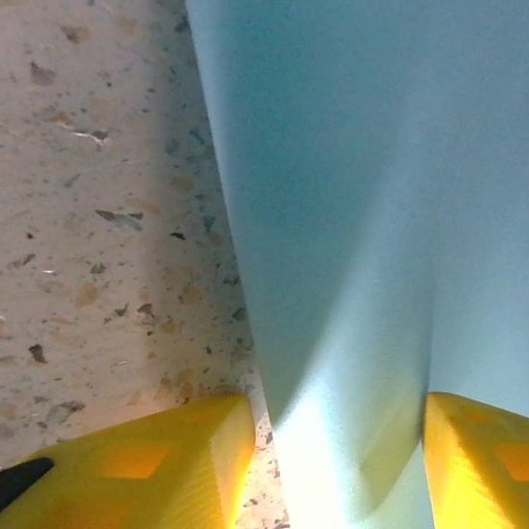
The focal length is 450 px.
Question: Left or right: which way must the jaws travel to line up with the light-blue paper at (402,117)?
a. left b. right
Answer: b. right

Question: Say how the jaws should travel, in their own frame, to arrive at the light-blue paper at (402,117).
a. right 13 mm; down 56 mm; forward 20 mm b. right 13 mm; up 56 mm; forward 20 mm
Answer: b. right 13 mm; up 56 mm; forward 20 mm

